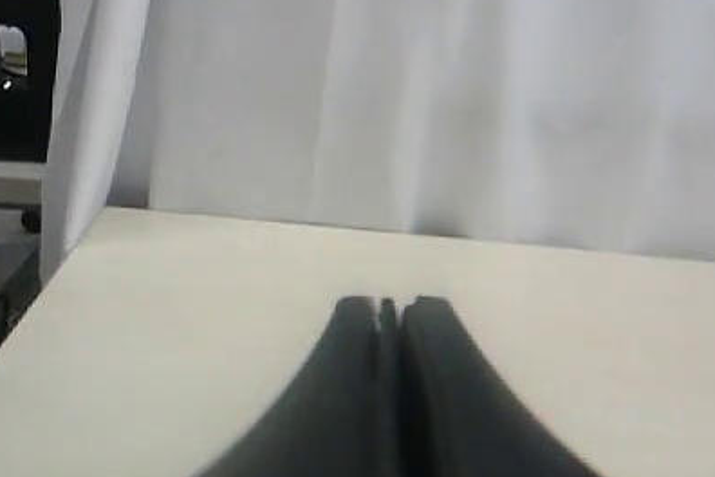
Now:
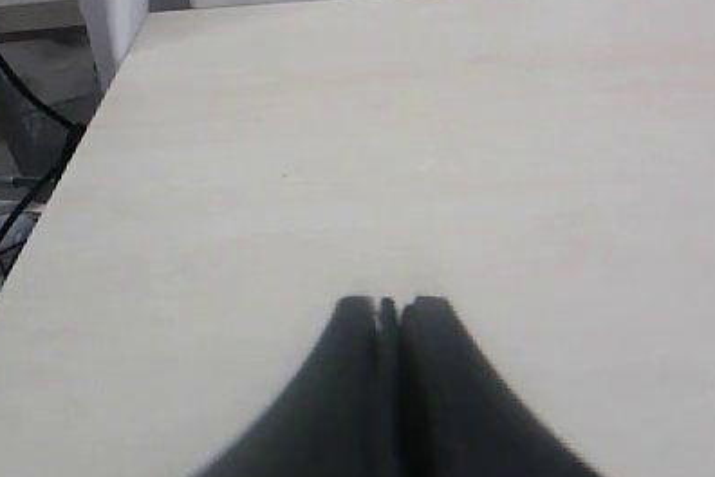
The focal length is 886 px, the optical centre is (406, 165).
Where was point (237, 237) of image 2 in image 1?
[150, 462]
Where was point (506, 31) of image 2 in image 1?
[442, 285]
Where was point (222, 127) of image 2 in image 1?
[157, 338]
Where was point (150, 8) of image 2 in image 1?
[108, 201]
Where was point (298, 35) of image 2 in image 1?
[247, 254]
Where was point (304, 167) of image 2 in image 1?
[229, 394]
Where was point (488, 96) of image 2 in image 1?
hidden
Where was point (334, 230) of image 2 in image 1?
hidden
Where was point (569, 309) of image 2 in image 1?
out of view
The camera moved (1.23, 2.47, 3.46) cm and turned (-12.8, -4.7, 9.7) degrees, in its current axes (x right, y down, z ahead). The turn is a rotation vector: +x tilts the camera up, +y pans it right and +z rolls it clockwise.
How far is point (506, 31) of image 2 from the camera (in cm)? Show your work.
Match in image 1: (442, 285)
Lens distortion: small
Without the rotation = (442, 285) rotated by (12.8, 4.7, -9.7) degrees = (518, 73)
Disparity in y = 73 - 31 = 42 px
Pixels from centre = 73 - 165 = -92 px
Depth = (focal length × move down - pixels from centre × move ahead) / disparity = (886 × 2.47 - (-92) × 3.46) / 42 = (2188.42 - (-318.32)) / 42 = 2506.74 / 42 = 59.7 cm
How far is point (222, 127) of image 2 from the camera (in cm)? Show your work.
Match in image 1: (157, 338)
Lens distortion: small
Without the rotation = (157, 338) rotated by (12.8, 4.7, -9.7) degrees = (253, 169)
Disparity in y = 169 - 127 = 42 px
Pixels from centre = 169 - 165 = 4 px
Depth = (focal length × move down - pixels from centre × move ahead) / disparity = (886 × 2.47 - 4 × 3.46) / 42 = (2188.42 - 13.84) / 42 = 2174.58 / 42 = 51.8 cm
